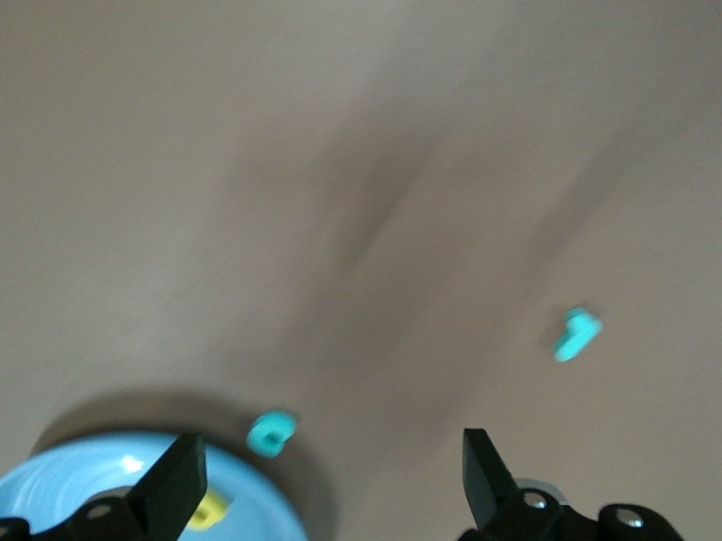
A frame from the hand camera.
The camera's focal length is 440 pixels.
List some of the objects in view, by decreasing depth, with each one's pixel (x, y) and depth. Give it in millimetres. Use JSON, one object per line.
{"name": "blue plate", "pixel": [44, 490], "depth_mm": 260}
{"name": "turquoise plastic piece", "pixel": [269, 434], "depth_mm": 255}
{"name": "turquoise plastic piece", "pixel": [582, 327], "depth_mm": 226}

